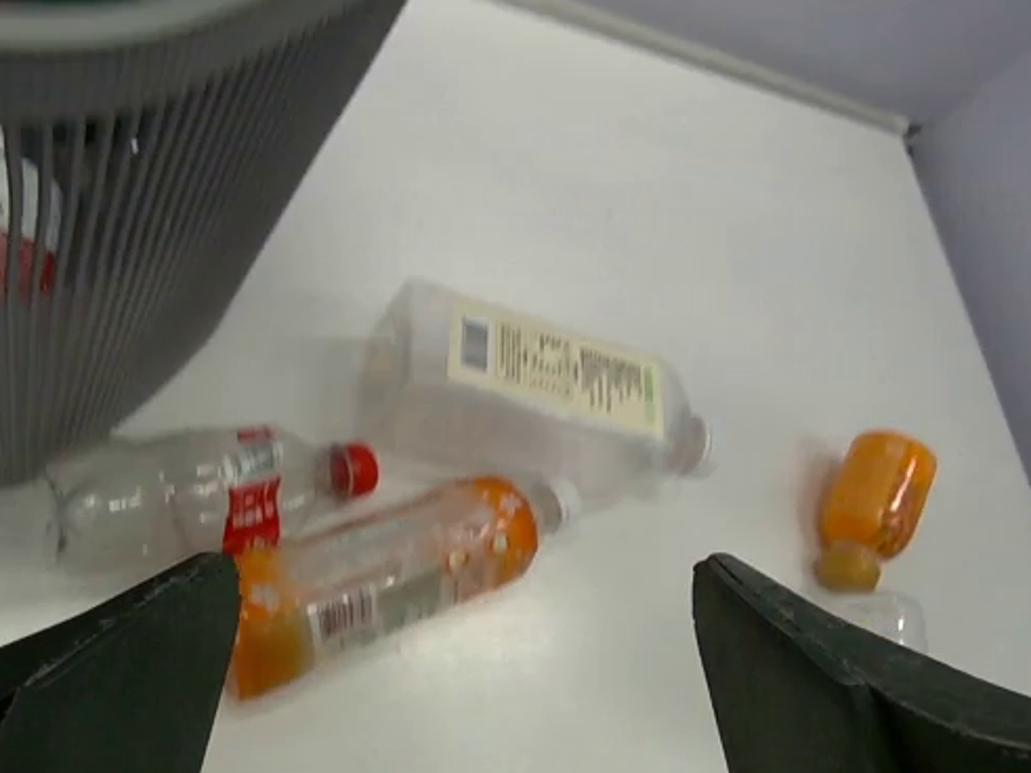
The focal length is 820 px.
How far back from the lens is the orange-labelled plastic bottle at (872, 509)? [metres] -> Roughly 0.586 m.
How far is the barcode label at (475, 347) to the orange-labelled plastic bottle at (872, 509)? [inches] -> About 13.1 in, straight-line.
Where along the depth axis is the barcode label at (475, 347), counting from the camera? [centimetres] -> I'd estimate 43.1 cm.
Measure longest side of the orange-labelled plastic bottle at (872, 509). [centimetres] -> Around 12.3 cm, longest side.
